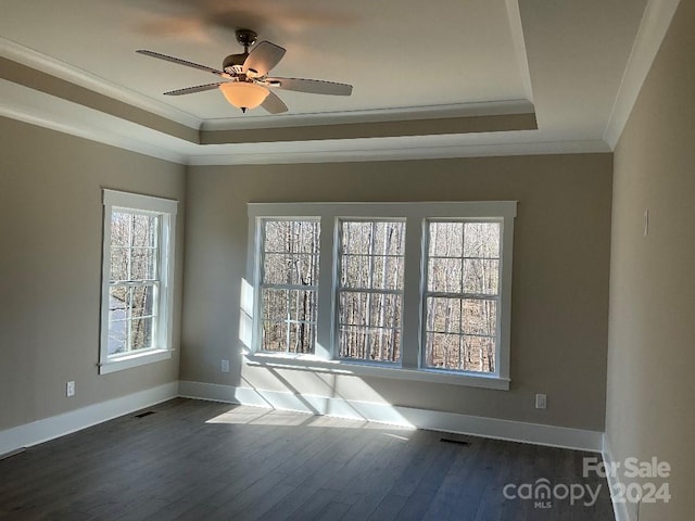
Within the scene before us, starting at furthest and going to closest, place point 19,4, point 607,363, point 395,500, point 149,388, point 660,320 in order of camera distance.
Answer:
point 149,388 → point 607,363 → point 395,500 → point 19,4 → point 660,320

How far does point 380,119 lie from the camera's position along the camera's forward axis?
15.7 ft

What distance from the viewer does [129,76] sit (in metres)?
4.02

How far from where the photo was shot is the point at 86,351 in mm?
4906

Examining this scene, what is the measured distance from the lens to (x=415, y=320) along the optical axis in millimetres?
5250

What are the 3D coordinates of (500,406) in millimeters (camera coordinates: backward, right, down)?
(-4969, 1323, 1266)

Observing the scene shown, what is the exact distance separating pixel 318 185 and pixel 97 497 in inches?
128

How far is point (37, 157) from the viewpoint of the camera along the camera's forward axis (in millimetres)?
4395

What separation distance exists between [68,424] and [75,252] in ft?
4.71

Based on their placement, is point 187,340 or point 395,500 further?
point 187,340

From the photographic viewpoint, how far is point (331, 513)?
3453 mm

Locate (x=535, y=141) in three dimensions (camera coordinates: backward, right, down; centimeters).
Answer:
(-477, 157, -99)

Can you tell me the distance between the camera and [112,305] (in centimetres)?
529

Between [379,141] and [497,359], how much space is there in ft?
7.09

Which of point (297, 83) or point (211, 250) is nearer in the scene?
point (297, 83)

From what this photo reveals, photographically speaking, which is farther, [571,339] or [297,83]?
[571,339]

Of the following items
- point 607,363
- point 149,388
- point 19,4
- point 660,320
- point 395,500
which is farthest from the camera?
point 149,388

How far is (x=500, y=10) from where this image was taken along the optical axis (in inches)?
110

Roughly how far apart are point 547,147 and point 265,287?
3015 millimetres

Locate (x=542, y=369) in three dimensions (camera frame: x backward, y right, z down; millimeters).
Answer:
(-4852, 1650, 924)

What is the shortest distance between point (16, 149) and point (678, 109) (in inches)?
167

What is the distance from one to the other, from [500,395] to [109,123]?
3.96 m

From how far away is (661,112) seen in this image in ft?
7.75
